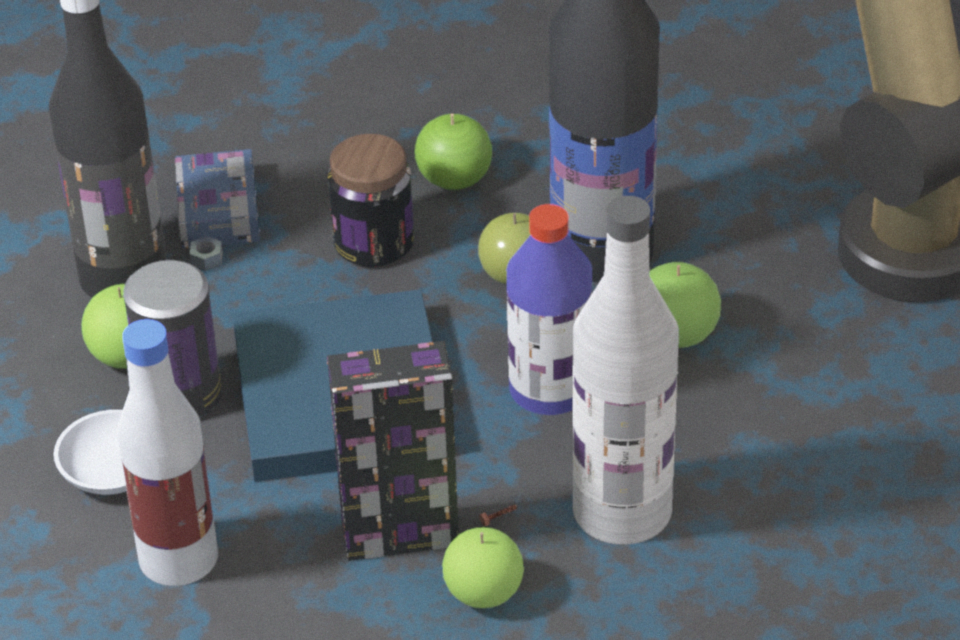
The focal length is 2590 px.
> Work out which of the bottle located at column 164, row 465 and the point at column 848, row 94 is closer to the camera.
bottle located at column 164, row 465
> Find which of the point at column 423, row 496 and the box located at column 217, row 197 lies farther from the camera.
box located at column 217, row 197
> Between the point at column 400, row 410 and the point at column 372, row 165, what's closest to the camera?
point at column 400, row 410
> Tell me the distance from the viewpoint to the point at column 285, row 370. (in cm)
207
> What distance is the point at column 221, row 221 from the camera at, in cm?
221
